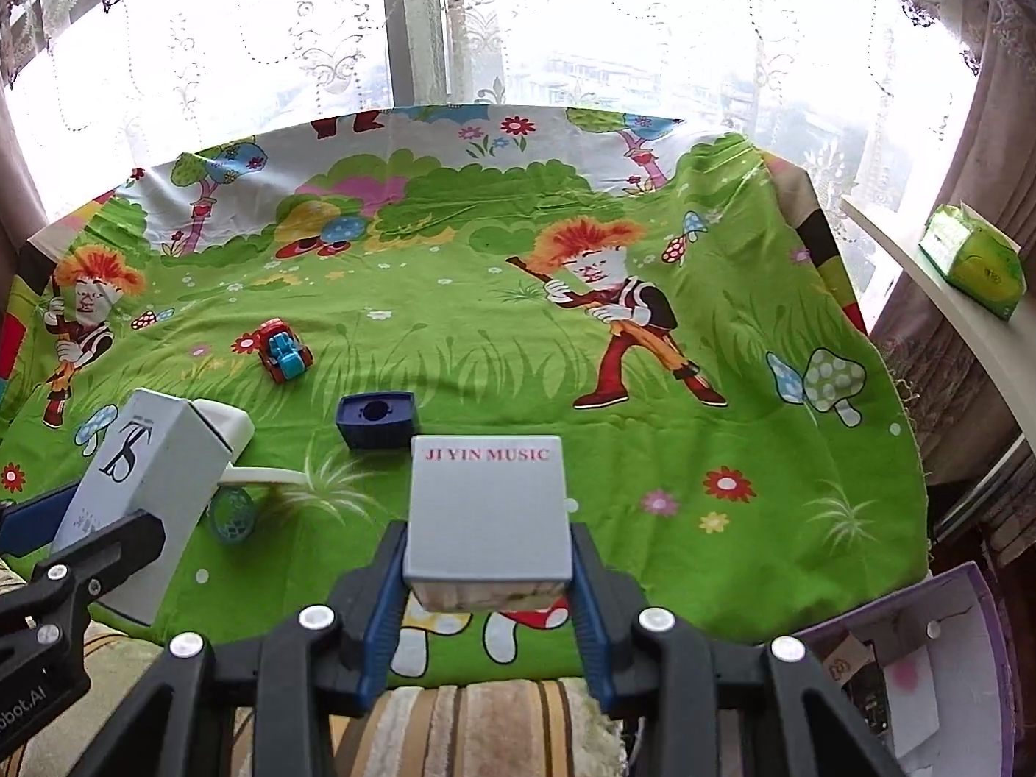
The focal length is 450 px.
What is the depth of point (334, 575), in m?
0.23
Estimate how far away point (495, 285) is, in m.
0.41
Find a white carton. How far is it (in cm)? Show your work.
Position in the image: (488, 506)
Edges: (408, 523), (567, 523)
Span in pixels = 567 - 408 = 159 px
True span ≈ 3.9 cm
Depth = focal length × true span / span in pixels = 450 × 3.9 / 159 = 11.0 cm
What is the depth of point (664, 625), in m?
0.07
